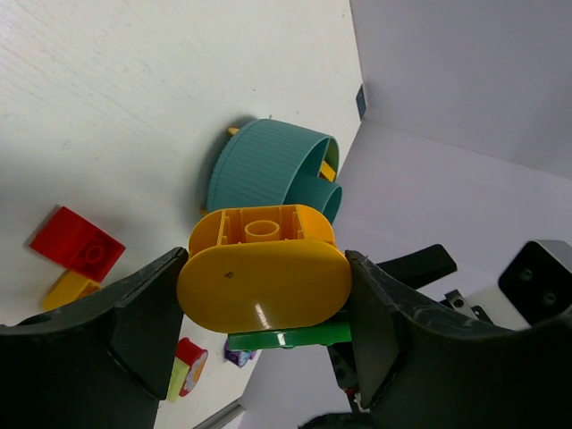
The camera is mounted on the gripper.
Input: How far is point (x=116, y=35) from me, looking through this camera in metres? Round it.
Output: 0.22 m
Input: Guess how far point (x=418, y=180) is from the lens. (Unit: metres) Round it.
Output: 0.79 m
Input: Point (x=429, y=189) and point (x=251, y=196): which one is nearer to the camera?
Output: Point (x=251, y=196)
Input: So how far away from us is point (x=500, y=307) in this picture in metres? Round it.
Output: 0.22 m
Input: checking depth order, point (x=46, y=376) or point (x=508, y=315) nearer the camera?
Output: Point (x=46, y=376)
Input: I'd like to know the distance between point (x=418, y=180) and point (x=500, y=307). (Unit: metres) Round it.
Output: 0.61 m
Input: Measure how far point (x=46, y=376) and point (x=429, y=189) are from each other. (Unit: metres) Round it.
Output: 0.82 m
